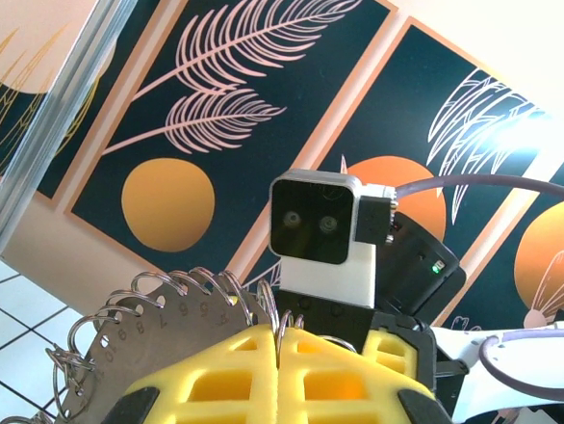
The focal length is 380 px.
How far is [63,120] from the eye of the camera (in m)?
0.674

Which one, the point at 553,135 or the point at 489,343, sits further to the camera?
the point at 553,135

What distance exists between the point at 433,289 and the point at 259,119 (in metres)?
0.496

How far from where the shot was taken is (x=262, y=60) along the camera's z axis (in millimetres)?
665

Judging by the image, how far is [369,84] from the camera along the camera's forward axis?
66.5 centimetres

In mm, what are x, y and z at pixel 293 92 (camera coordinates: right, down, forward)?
(19, -210, 671)

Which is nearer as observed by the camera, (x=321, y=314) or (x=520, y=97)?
(x=321, y=314)

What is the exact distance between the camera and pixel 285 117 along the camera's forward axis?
677 mm

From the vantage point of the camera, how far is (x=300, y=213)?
18.4 centimetres

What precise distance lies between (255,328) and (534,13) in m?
0.786

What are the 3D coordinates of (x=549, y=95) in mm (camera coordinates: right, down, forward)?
(456, -198, 658)

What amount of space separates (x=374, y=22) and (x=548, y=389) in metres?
0.579

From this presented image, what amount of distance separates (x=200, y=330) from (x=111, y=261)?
0.681m

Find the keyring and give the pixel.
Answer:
[156,335]

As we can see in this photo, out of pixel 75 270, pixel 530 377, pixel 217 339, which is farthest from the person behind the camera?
pixel 75 270

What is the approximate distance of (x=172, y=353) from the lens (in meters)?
0.120

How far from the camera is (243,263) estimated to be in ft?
2.348

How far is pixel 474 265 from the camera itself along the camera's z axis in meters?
0.701
